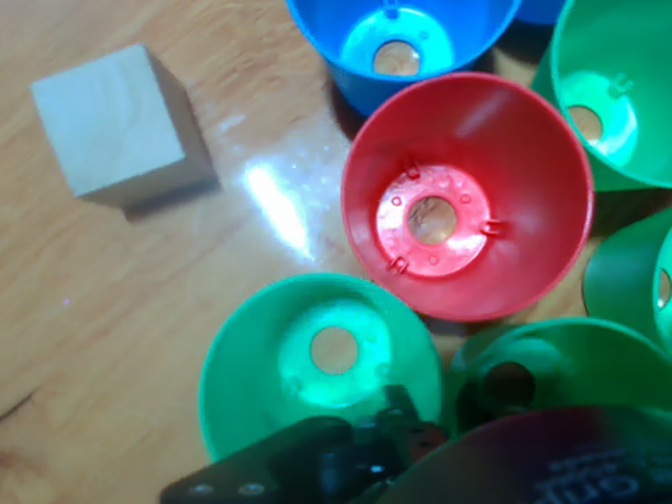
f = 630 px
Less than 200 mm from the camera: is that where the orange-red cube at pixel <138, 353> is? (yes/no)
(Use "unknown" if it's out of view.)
unknown

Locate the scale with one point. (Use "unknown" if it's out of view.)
unknown

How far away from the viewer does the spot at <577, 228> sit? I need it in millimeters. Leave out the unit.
217

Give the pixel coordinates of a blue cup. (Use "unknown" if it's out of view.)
<402, 41>

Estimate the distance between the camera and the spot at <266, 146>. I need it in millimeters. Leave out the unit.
307

